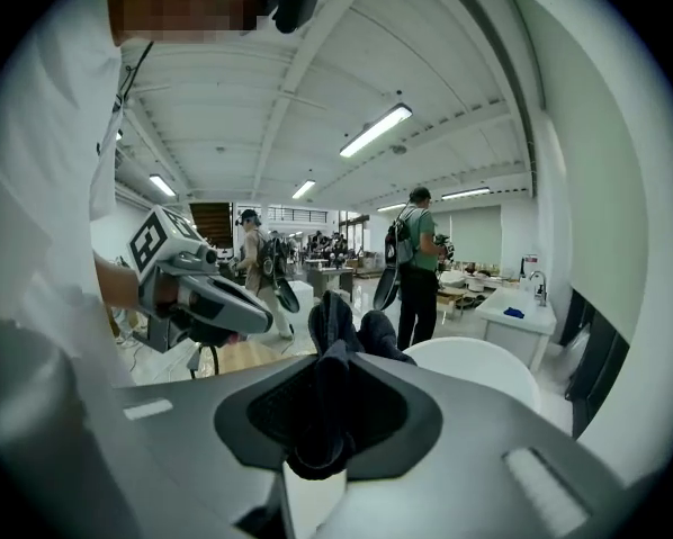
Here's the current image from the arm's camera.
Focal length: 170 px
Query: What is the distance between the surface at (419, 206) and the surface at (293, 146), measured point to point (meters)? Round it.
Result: 2.21
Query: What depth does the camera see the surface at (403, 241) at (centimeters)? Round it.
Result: 141
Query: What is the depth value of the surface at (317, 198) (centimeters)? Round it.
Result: 442
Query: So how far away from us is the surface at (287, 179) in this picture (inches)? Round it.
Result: 139
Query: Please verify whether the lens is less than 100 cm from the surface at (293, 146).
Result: no
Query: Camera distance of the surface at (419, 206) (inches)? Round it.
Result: 57
